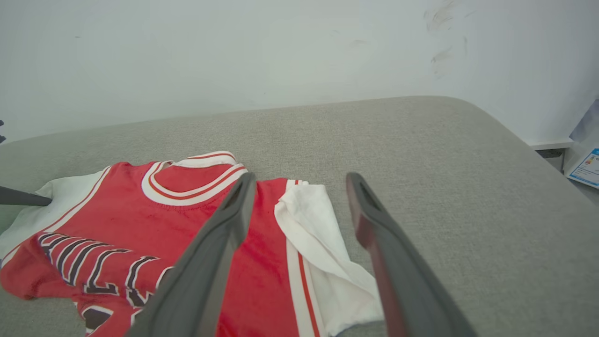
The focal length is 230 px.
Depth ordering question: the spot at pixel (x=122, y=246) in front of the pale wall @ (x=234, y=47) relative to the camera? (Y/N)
Y.
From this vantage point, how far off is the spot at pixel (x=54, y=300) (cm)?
About 19.7 centimetres.
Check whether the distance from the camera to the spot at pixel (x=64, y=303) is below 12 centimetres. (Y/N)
N.
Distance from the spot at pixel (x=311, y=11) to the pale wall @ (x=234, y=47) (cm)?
About 18.9 centimetres.
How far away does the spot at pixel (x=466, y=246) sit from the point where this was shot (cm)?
About 20.4 centimetres.
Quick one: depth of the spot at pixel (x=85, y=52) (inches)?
About 20.5 inches.
